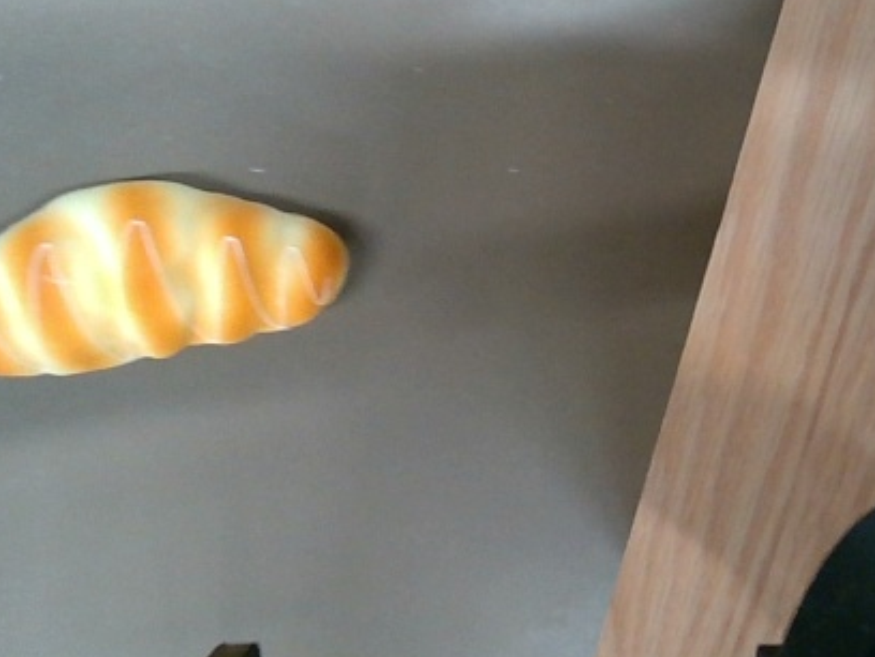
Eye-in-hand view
(1) Which way should the end effector shift to line up with the toy bread near <125, 278>, left or right?
Solution: Left.
(2) How far up or down in the gripper frame must the TCP shift to be aligned with the toy bread near <125, 278>?
Solution: Up by 57 mm.
(3) tcp to the toy bread near <125, 278> along the approach axis, how far
Solution: 113 mm.
